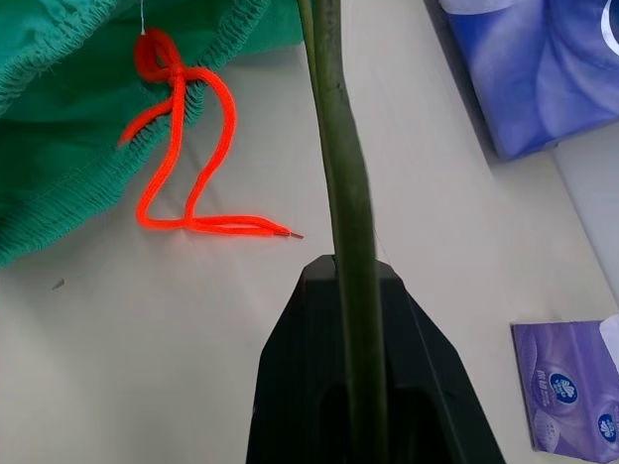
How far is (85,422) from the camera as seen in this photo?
18.5 centimetres

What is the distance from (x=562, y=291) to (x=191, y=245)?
448 mm

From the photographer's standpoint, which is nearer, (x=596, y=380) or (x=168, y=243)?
(x=168, y=243)

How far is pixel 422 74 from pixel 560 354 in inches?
11.97

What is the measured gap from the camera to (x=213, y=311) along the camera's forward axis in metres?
0.232

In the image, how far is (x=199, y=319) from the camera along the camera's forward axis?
226mm

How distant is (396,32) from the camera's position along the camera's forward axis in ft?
1.343

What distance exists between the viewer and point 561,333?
0.356 meters

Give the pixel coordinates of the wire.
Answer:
(338, 172)

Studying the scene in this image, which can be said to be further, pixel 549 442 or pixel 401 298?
pixel 549 442

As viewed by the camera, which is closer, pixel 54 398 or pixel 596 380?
pixel 54 398

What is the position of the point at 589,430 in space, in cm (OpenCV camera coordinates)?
(23.6, 16.8, 33.2)

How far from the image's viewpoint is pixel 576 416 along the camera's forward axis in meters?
0.340

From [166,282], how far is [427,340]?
18.2cm

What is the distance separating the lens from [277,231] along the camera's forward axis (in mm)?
268

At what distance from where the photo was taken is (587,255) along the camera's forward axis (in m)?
0.531

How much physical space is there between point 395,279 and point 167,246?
0.180 meters

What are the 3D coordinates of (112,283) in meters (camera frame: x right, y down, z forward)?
(-0.104, 0.027, 0.203)
